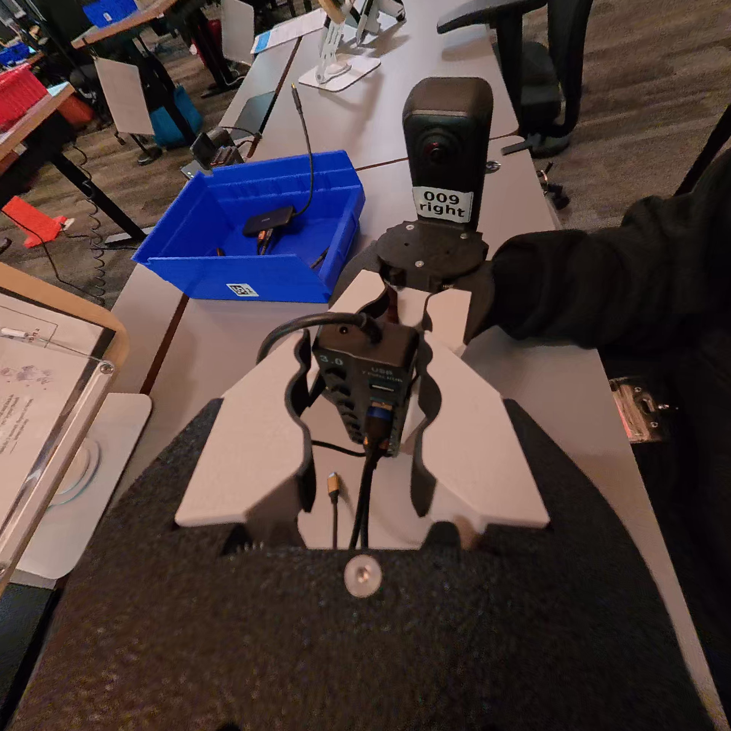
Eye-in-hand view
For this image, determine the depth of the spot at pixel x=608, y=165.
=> Close to 143.6 cm.
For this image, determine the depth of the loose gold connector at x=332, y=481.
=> Close to 31.7 cm.
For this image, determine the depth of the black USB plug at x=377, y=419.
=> Close to 16.0 cm.
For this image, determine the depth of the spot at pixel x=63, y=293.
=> Close to 34.7 cm.
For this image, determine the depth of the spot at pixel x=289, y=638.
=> Close to 4.3 cm.
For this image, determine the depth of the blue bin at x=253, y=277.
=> Close to 42.3 cm.
